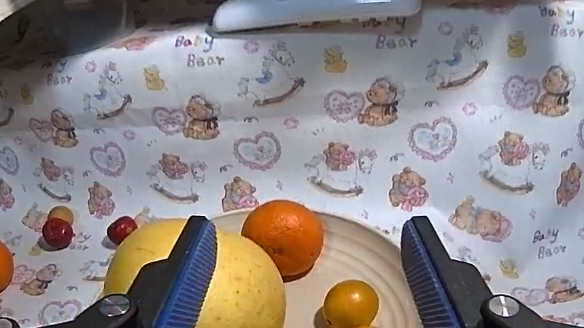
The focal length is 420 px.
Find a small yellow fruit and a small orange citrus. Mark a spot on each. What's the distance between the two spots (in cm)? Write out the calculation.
Small yellow fruit: pixel (352, 303), depth ~ 19.9 cm
Small orange citrus: pixel (288, 229), depth ~ 23.5 cm
Gap across the image ~ 4.6 cm
Depth gap = 23.5 - 19.9 = 3.6 cm
Straight-line distance = sqrt(gap across the image**2 + depth gap**2) = sqrt(4.6**2 + 3.6**2) = 5.8 cm
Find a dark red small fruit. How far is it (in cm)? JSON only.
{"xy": [58, 233], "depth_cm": 29.1}
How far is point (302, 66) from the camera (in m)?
0.281
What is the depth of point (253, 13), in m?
0.269
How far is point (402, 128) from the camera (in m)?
0.299
